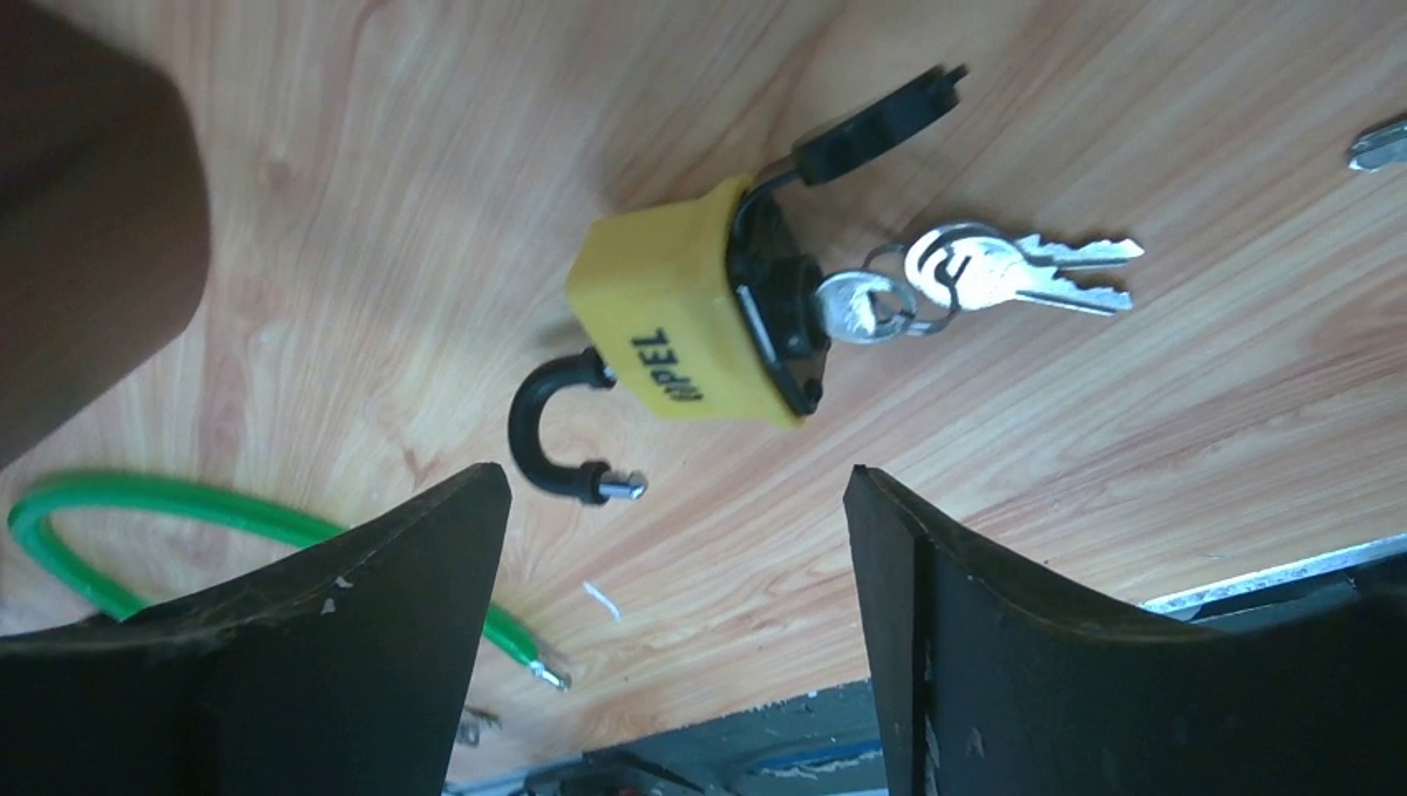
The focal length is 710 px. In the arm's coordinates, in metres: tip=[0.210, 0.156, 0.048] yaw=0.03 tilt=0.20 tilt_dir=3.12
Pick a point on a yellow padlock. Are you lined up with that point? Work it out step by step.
Yellow padlock: at (689, 324)
Spot straight below the gripper: (702, 358)
Gap right in the image ≈ 0.004 m
Gap up in the image ≈ 0.040 m
Image right, in the arm's axes = (cos(yaw), sin(yaw)) = (cos(0.03), sin(0.03)) = (1.000, 0.030)
Image up, in the arm's axes = (-sin(yaw), cos(yaw)) = (-0.030, 1.000)
Move = gap right × image right + gap up × image up = 0.004 × (1.000, 0.030) + 0.040 × (-0.030, 1.000) = (0.003, 0.040) m
Goal = tip + move = (0.210, 0.156) + (0.003, 0.040) = (0.213, 0.196) m
Length of the move = √(0.003² + 0.040²) = 0.040 m
Lined up (within 0.02 m)? 0.040 ≥ 0.02, so no
